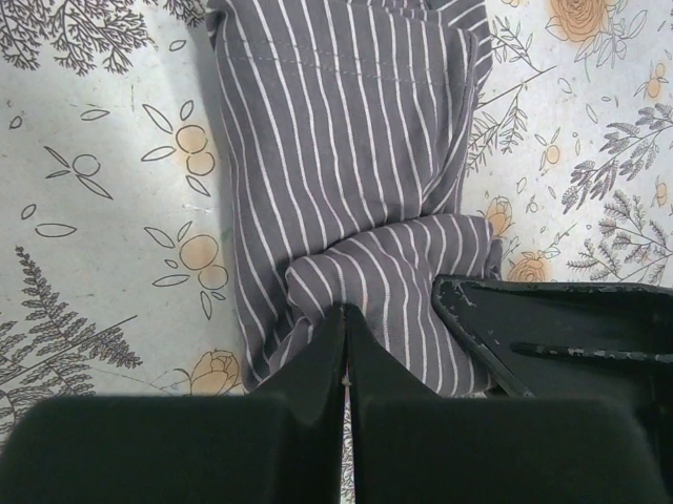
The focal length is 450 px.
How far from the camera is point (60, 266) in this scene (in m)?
0.136

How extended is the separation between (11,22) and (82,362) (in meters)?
0.098

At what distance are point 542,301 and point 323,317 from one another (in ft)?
0.254

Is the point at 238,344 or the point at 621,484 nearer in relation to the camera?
the point at 621,484

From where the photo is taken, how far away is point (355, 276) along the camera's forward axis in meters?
0.144

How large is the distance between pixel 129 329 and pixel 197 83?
8.1cm

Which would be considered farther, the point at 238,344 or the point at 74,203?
the point at 238,344

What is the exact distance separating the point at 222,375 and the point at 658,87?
27.8 cm

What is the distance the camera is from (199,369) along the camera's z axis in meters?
0.157

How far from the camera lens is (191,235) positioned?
0.494ft

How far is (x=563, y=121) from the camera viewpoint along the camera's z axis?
0.719 feet

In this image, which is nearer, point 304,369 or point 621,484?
point 621,484

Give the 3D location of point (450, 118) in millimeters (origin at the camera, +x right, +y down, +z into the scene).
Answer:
(43, -51, 170)

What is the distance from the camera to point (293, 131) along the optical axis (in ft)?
0.479

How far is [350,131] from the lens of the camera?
15.4 centimetres

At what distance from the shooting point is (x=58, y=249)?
135 mm

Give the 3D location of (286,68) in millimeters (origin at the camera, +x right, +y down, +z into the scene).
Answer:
(-16, -57, 142)
